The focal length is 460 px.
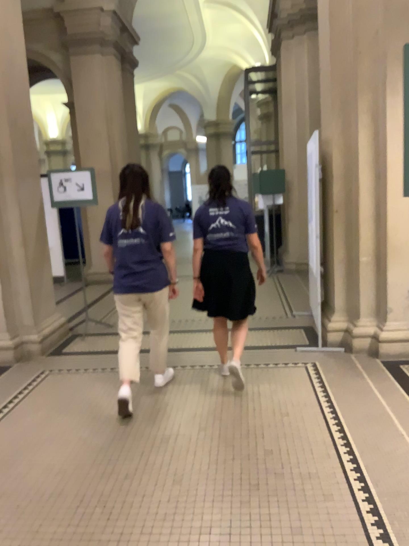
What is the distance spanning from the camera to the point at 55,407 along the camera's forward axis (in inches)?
132

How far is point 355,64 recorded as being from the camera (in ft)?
12.4

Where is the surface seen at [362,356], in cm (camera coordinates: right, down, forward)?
(138, 77, 399)

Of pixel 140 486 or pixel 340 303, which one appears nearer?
pixel 140 486

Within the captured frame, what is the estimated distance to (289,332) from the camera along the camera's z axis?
4676 mm

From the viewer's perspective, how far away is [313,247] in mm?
4266

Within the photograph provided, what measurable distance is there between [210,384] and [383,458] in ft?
4.82

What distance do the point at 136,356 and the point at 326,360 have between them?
5.67 ft

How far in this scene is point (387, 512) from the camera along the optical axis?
207 centimetres

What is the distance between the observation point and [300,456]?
252 cm

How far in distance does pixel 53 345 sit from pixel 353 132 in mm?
3483

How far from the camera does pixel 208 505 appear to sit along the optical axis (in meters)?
2.19

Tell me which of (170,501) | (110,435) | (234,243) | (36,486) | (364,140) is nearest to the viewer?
(170,501)

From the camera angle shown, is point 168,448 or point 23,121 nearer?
point 168,448

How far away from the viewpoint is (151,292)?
10.5 feet

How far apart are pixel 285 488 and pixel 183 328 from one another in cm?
281

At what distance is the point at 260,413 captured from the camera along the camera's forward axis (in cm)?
305

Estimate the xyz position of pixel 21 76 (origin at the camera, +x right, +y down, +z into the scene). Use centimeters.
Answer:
(-176, -184, 443)

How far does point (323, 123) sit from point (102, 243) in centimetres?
238

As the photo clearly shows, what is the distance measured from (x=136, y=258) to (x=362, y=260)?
207 cm

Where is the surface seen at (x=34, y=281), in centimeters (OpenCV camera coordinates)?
(-173, 15, 468)

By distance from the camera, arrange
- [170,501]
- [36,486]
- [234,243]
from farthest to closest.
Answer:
1. [234,243]
2. [36,486]
3. [170,501]

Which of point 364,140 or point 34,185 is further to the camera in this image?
point 34,185
